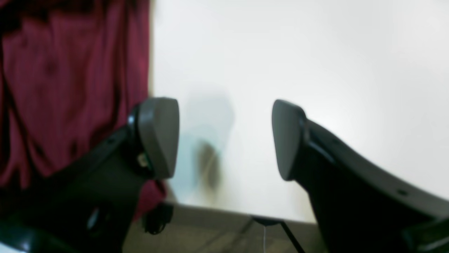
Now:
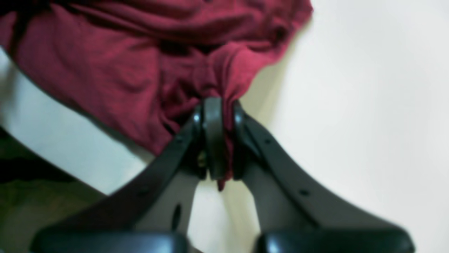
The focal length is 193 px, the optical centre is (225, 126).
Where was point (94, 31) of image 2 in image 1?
out of view
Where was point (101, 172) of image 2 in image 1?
out of view
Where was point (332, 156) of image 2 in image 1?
[222, 38]
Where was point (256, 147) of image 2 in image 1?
on the gripper
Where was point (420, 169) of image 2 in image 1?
[329, 20]
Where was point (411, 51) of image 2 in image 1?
out of view
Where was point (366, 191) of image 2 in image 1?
[274, 66]
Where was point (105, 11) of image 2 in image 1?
out of view
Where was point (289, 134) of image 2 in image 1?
[160, 27]
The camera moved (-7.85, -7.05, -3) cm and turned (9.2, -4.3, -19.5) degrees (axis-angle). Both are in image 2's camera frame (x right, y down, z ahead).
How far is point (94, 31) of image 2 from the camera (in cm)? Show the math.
In image 1: out of view, so can't triangulate
Estimated depth ~ 17.4 cm
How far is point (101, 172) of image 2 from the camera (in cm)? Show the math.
In image 1: out of view, so can't triangulate
Estimated depth ~ 19.1 cm
